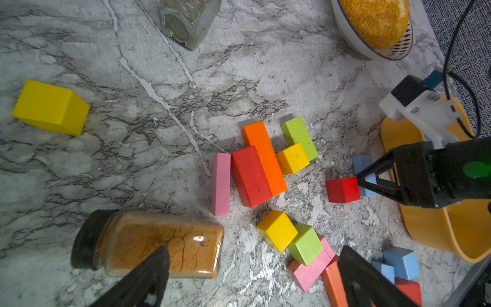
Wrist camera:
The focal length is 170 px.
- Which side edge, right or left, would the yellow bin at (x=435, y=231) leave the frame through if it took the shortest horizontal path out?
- right
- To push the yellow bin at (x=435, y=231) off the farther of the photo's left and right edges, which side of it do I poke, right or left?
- right
